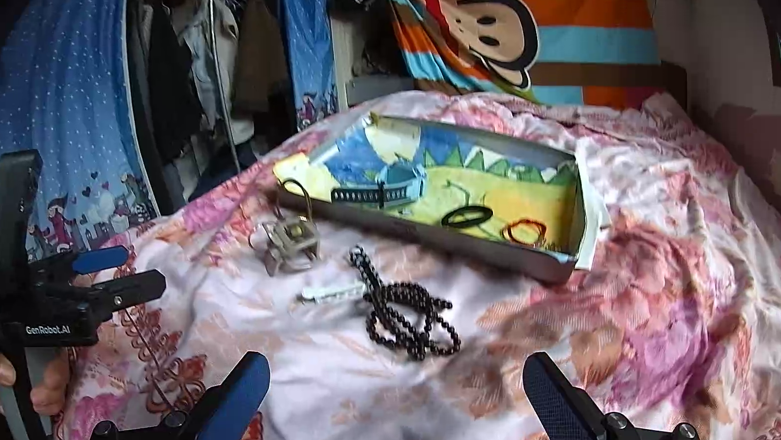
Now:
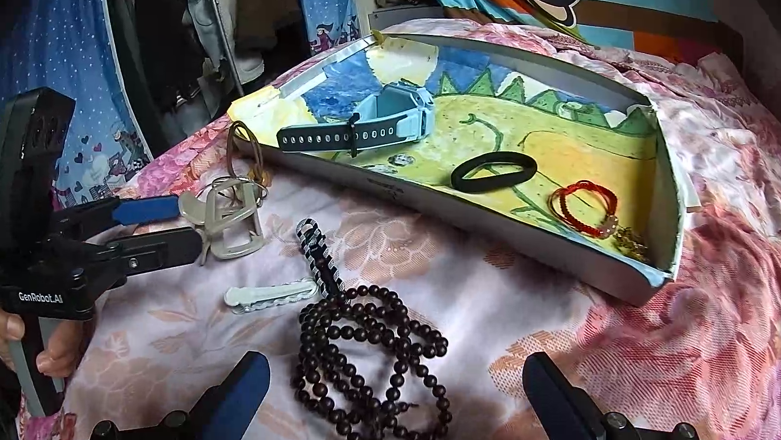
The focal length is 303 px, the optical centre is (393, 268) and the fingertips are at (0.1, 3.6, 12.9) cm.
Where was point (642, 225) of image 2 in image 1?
[564, 241]
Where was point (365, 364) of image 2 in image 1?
[409, 317]
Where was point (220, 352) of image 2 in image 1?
[308, 322]
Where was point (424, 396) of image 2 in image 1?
[443, 333]
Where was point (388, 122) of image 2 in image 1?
[401, 187]
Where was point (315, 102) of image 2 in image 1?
[335, 169]
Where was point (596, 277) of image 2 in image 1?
[531, 268]
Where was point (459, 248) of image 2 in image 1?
[448, 262]
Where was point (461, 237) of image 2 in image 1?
[448, 257]
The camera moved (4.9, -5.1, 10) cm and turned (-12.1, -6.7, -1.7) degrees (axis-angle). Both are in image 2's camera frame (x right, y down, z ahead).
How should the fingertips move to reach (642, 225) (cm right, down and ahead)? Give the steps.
In image 1: (564, 241)
Lens distortion: too large to triangulate
Depth ≈ 14.6 cm
Right of the camera ≈ 16.3 cm
Down from the camera ≈ -2.8 cm
From the fingertips = (right, down, depth) - fingertips = (16.3, -2.8, 14.6) - (0.1, 3.6, 12.9) = (16.2, -6.4, 1.7) cm
Between the fingers? no
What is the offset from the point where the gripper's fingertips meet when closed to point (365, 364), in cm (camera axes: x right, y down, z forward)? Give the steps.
In image 1: (409, 317)
Lens distortion: small
Without the rotation = (409, 317) rotated by (12.1, 6.7, 1.7) degrees = (444, 254)
Parallax in y = 254 - 364 = -110 px
Pixels from centre = 254 - 268 = -14 px
Depth = (focal length * move down - pixels from centre * move ahead) / parallax = (303 * (-5.1) - (-14) * 10) / (-110) = (-1545.3 - (-140)) / (-110) = -1405.3 / (-110) = 12.8 cm
Right of the camera = (x - centre x) * depth / focal length = (365 - 393) * 12.8 / 303 = -1.2 cm
Down from the camera = (y - centre y) * depth / focal length = (364 - 268) * 12.8 / 303 = 4.1 cm
From the fingertips = (right, down, depth) - fingertips = (-1.2, 4.1, 12.8) - (0.1, 3.6, 12.9) = (-1.3, 0.5, -0.1) cm
Between the fingers? yes
